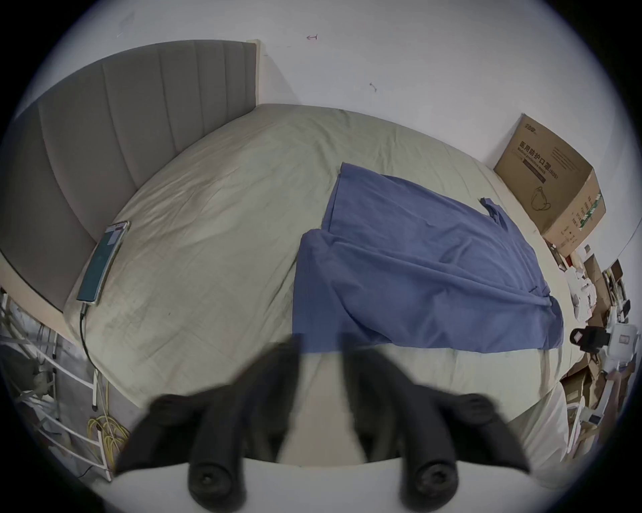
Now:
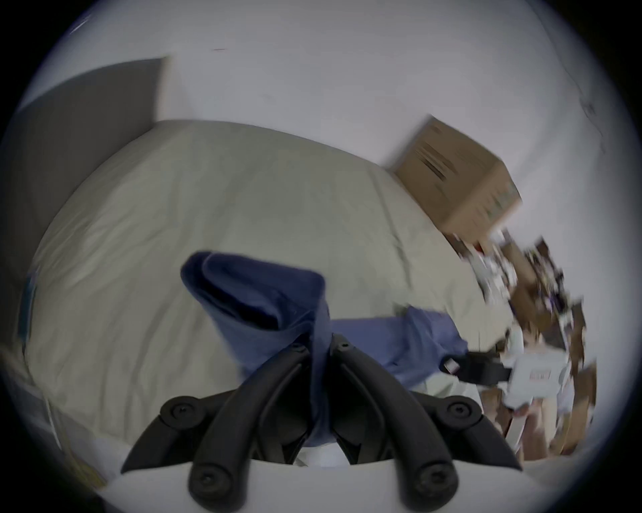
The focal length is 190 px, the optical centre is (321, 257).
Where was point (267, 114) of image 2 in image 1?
[376, 103]
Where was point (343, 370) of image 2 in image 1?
on the gripper
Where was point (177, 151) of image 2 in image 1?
[299, 127]
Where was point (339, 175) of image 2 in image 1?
[458, 168]
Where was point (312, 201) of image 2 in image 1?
[451, 190]
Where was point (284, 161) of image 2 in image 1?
[409, 148]
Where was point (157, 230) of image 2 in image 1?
[314, 193]
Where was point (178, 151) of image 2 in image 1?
[299, 127]
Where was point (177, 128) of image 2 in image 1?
[283, 110]
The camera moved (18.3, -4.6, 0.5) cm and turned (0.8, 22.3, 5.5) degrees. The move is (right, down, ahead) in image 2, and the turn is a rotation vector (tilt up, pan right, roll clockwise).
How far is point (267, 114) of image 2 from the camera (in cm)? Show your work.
Match in image 1: (376, 103)
Lens distortion: too large to triangulate
Depth ≈ 78.0 cm
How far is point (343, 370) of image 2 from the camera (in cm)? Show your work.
Match in image 1: it moves with the camera, so can't triangulate
Depth ≈ 7.3 cm
